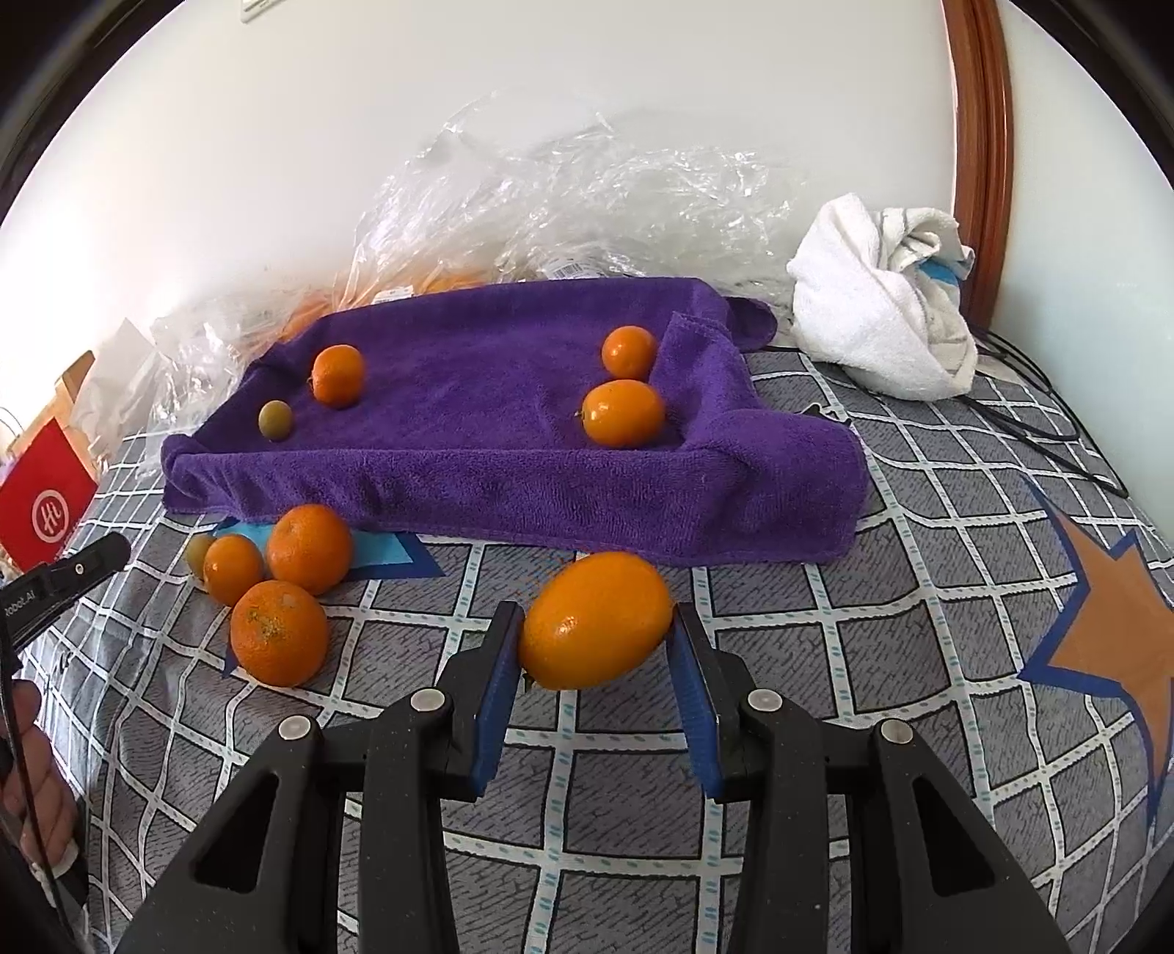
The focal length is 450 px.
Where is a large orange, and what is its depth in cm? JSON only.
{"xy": [596, 621], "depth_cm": 9.9}
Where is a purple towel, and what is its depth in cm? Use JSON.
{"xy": [679, 501], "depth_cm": 15.0}
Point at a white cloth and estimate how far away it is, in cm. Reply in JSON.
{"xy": [870, 312], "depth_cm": 20.3}
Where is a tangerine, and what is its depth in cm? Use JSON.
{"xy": [312, 548], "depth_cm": 15.3}
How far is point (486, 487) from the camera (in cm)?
16.3
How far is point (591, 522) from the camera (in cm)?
16.2
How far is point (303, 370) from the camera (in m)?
0.300
